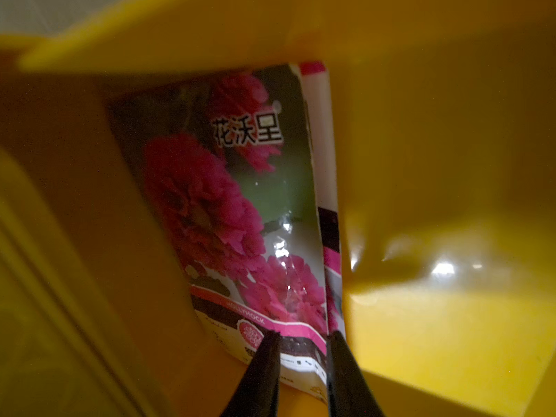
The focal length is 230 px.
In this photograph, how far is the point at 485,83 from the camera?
5.7 cm

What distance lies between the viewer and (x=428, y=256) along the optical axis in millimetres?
84

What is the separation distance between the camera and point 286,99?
7.6 cm

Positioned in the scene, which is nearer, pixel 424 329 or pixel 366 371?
pixel 424 329

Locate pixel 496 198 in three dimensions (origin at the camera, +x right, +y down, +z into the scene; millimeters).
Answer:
(66, -3, 66)

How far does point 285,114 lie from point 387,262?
0.221 ft

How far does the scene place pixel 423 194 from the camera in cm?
7.6

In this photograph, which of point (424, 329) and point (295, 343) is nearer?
point (424, 329)

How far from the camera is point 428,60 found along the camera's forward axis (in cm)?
6.1

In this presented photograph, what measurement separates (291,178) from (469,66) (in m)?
0.059

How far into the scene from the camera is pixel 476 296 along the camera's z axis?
0.080m

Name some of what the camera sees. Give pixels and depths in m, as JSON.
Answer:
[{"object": "hollyhock seed bag", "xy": [232, 202], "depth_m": 0.104}, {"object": "pulled-out drawer", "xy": [463, 324], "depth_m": 0.087}]

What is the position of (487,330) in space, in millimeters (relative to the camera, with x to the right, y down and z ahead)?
(80, 43, 83)

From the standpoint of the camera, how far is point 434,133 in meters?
0.067

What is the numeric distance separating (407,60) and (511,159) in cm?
3.9

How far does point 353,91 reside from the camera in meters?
0.074

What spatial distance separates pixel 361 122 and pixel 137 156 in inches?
4.20
